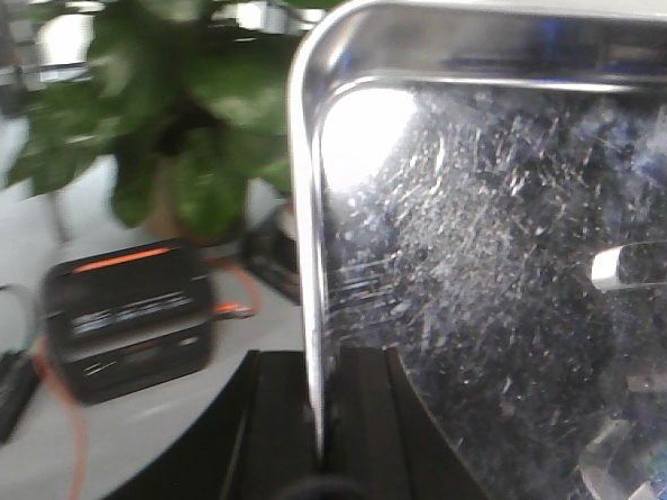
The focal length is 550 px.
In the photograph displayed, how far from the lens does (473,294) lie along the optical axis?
0.541 ft

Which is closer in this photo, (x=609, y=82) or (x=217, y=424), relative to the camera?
(x=217, y=424)

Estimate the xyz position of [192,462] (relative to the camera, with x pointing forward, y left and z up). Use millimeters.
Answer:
(76, 19, -29)

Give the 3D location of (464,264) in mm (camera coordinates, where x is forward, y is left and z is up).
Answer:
(164, -38, -4)

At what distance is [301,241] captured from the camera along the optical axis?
126 millimetres

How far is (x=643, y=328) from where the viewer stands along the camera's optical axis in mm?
187

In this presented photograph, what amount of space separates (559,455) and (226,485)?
0.437 ft

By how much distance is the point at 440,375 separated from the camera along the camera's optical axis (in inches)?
6.43

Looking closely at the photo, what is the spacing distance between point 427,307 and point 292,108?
68mm

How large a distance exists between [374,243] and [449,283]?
0.084 feet

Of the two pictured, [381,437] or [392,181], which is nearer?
[381,437]

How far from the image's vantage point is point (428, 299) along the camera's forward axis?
16.1cm

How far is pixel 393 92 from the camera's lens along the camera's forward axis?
0.16m

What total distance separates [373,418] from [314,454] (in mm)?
11

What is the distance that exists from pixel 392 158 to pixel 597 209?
0.07 meters

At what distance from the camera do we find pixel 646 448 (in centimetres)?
18.1

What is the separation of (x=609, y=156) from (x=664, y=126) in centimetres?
2.7

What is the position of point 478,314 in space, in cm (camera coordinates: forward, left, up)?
(16.5, -4.2, -1.9)

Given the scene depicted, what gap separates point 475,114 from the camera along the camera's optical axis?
167 millimetres

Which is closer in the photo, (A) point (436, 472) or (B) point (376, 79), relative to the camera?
(A) point (436, 472)

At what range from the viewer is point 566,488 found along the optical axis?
0.17m
